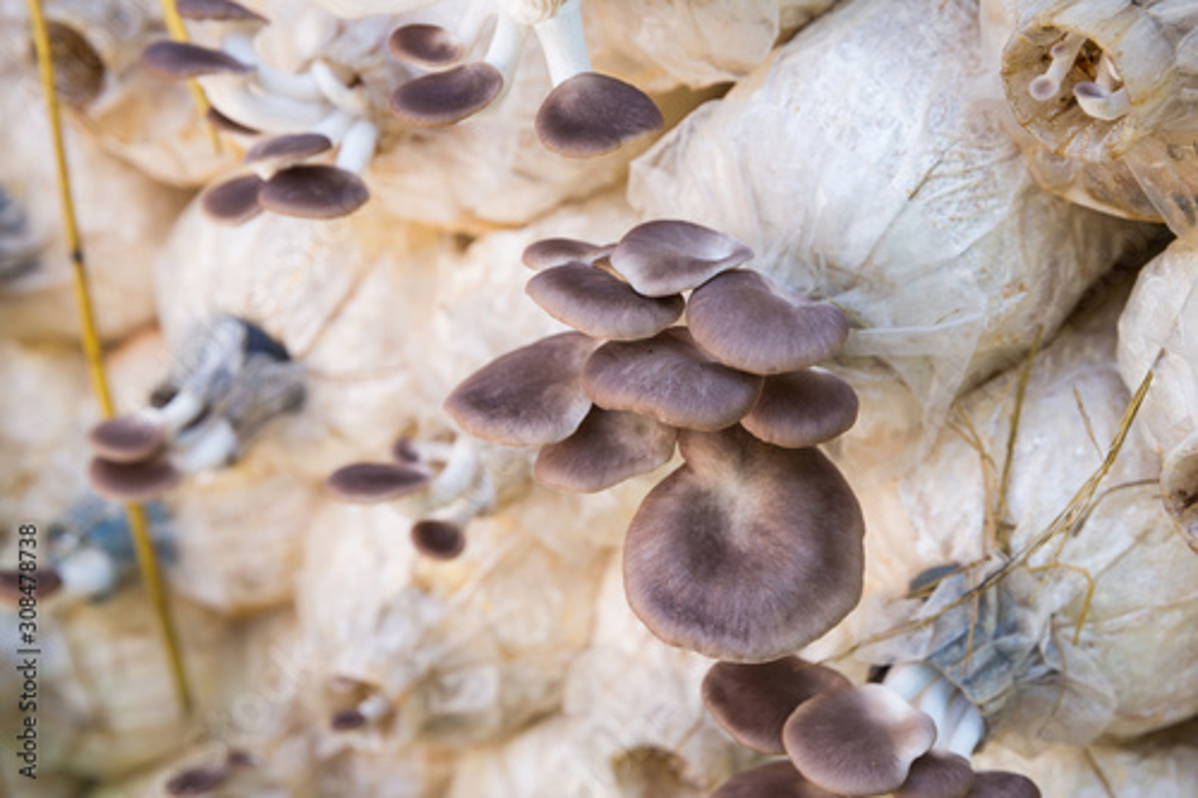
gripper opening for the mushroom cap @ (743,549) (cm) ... 8
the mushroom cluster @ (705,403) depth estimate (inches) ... 17
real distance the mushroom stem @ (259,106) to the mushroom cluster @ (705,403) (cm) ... 24
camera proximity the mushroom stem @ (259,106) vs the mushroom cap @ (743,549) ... mushroom cap
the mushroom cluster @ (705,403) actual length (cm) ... 15
